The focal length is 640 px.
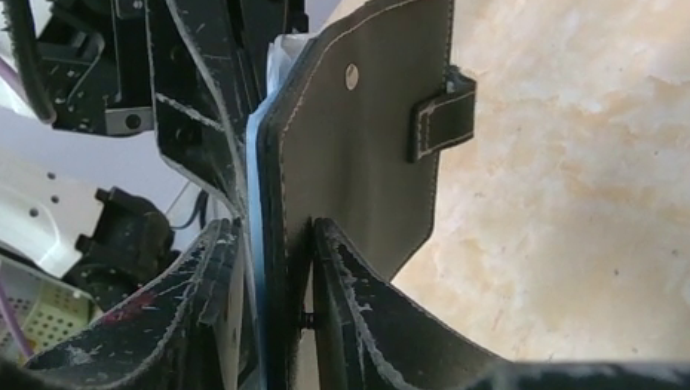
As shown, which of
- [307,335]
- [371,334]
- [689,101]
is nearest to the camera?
[371,334]

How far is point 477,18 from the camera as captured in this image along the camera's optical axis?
0.474 m

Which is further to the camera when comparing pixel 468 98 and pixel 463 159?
pixel 463 159

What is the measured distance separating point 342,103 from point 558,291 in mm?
206

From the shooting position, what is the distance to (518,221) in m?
0.351

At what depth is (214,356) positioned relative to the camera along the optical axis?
10.4cm

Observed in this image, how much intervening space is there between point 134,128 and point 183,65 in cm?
3.8

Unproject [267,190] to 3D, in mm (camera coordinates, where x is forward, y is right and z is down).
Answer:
(120, -15, -1)

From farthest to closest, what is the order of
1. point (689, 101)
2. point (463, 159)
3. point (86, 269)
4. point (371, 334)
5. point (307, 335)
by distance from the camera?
point (86, 269) > point (463, 159) > point (689, 101) > point (307, 335) > point (371, 334)

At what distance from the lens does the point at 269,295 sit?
122mm

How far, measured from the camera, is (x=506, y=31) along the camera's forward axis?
1.433ft

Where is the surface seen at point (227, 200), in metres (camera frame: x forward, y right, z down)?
(0.203, -0.037, 0.002)

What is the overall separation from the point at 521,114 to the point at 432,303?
0.123 metres

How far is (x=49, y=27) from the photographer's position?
1.044 feet

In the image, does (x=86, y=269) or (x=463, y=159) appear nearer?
(x=463, y=159)

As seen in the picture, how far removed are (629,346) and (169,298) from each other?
0.761 feet

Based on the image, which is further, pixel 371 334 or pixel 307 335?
pixel 307 335

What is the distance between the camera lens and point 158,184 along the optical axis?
33.45 inches

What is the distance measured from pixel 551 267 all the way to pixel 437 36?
178mm

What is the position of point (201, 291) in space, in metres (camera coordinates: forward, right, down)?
(0.099, -0.022, 0.015)

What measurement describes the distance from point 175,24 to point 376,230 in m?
0.101

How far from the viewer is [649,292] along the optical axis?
0.909 feet

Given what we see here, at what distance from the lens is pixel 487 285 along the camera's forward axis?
1.148 feet
